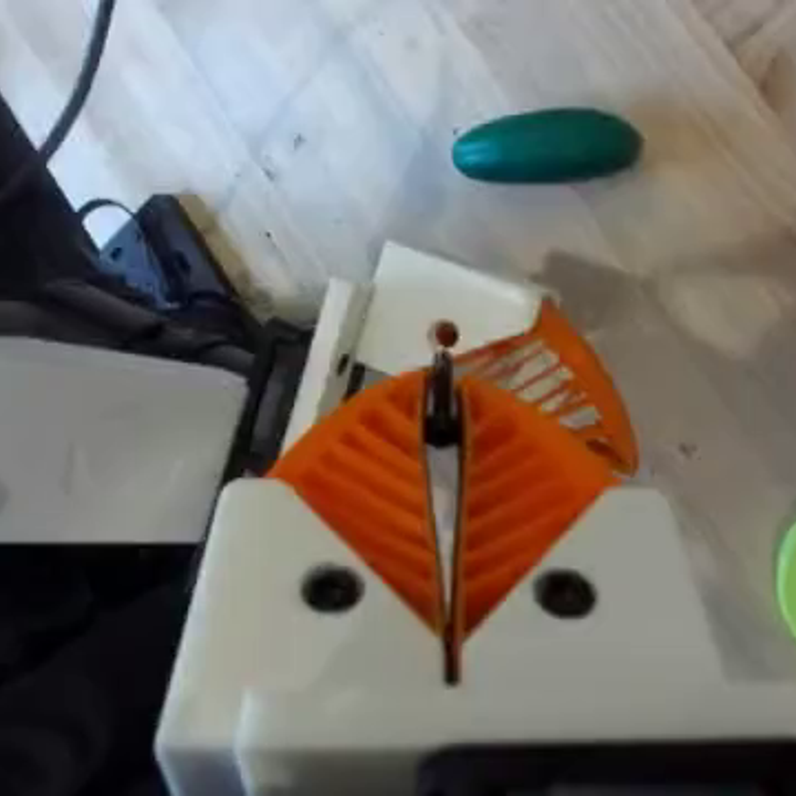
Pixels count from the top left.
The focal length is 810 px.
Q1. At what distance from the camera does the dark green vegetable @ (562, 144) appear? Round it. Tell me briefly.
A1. Along the camera's viewing axis, the dark green vegetable @ (562, 144) is 38 cm out.

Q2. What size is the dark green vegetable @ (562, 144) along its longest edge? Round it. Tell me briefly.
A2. The longest measurement of the dark green vegetable @ (562, 144) is around 9 cm.

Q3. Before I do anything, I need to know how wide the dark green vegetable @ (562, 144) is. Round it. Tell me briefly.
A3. The dark green vegetable @ (562, 144) has a width of 3 cm.

